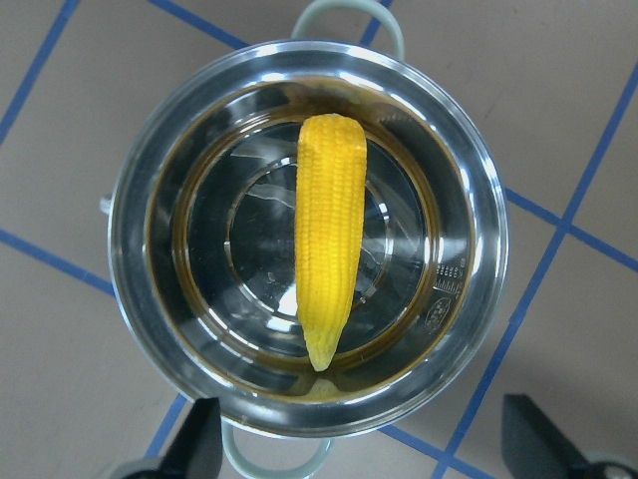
true distance the surface at (454,407) to the surface at (357,127) (cm): 25.9
true distance the surface at (35,87) to the surface at (210,412) (cm): 36.3
true distance the surface at (68,279) to the surface at (559,453) (cm): 37.9
the surface at (210,412) distance from viewpoint (cm): 13.4
camera-to-surface at (559,453) distance (cm): 11.1
